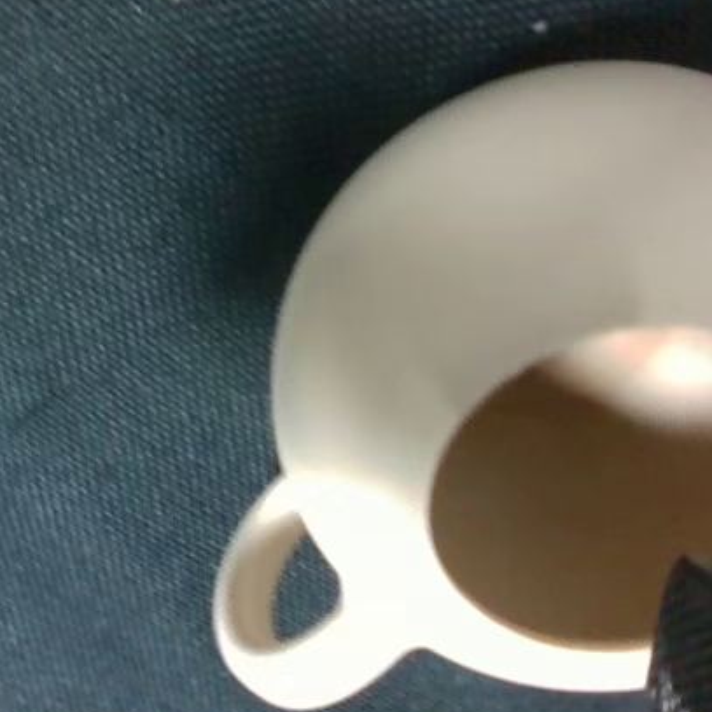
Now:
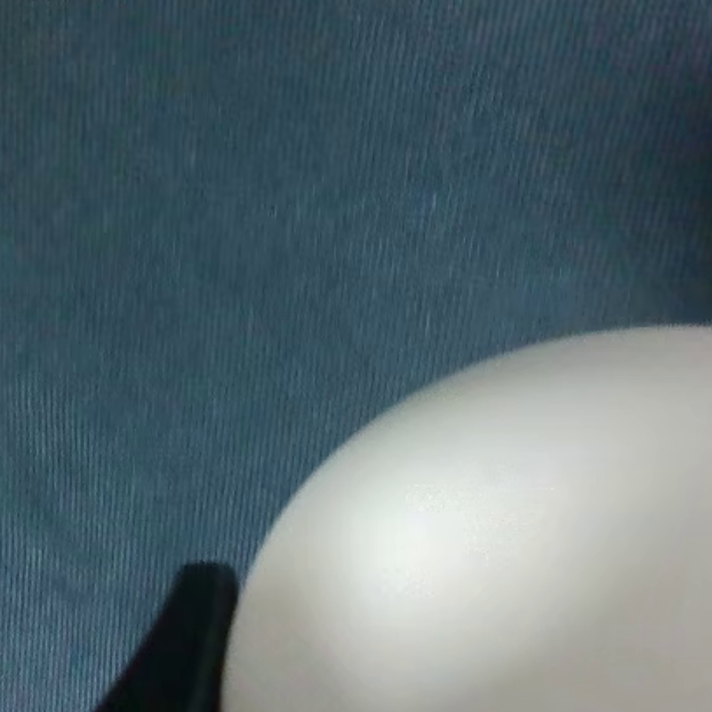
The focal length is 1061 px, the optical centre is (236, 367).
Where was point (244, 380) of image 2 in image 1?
out of view
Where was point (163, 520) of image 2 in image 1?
out of view
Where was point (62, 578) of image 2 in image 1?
out of view
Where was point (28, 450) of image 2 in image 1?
out of view
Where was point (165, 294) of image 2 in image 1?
out of view
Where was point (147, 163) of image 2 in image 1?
out of view
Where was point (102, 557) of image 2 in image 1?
out of view
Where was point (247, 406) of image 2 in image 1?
out of view
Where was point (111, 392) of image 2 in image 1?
out of view
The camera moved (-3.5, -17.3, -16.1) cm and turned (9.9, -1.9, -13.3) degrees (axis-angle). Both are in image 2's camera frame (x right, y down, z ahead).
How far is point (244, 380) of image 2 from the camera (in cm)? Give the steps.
In image 1: out of view, so can't triangulate
Depth by eye ≈ 27.6 cm
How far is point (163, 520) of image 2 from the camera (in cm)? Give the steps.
In image 1: out of view, so can't triangulate
Depth by eye ≈ 29.3 cm
